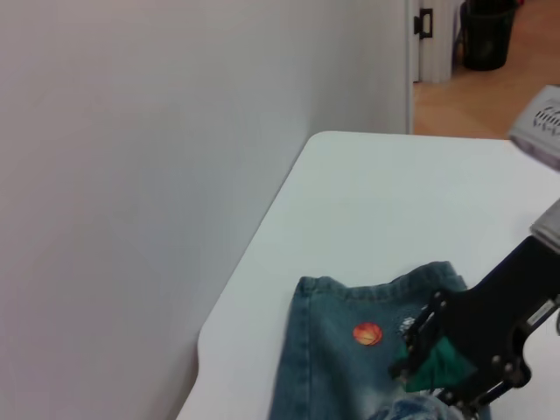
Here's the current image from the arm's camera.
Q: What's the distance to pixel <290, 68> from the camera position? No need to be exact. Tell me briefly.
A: Looks like 69 centimetres.
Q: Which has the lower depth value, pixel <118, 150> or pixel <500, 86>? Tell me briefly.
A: Pixel <118, 150>, it seems.
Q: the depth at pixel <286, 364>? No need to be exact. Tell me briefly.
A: Roughly 50 centimetres from the viewpoint.
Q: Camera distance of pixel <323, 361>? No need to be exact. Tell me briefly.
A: The camera is 49 centimetres from pixel <323, 361>.
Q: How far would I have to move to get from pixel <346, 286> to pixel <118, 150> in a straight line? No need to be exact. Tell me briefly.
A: Approximately 28 centimetres.
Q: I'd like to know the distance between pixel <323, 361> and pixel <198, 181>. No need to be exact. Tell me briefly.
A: Looks like 21 centimetres.
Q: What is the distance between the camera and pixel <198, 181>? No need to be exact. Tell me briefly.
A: It's 51 centimetres away.
